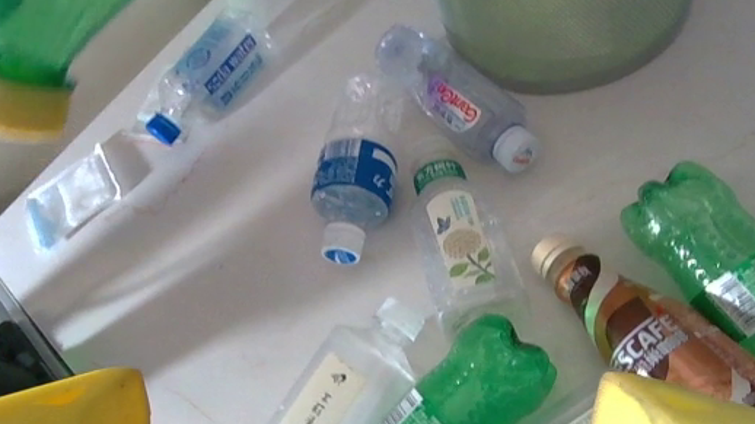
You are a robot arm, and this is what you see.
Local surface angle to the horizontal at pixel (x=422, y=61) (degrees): 5
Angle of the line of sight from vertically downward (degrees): 36
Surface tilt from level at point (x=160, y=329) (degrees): 0
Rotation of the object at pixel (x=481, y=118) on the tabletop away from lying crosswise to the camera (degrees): 57
